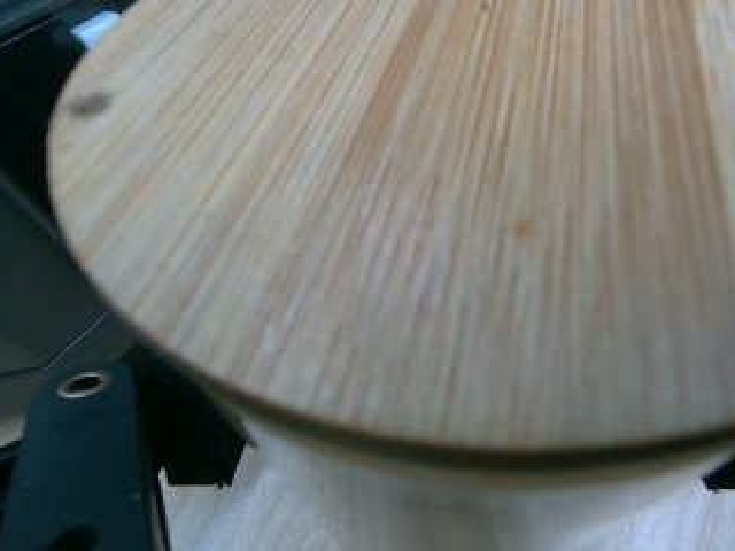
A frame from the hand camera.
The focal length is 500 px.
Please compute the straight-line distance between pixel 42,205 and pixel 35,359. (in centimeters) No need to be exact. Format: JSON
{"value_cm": 5}
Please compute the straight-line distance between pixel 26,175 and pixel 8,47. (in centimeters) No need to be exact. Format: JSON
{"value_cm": 3}
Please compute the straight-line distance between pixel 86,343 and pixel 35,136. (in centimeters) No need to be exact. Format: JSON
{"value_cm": 7}
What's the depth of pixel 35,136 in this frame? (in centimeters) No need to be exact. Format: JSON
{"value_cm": 13}
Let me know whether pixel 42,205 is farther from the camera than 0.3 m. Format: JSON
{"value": false}
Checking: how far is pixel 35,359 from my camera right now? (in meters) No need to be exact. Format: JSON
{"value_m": 0.16}
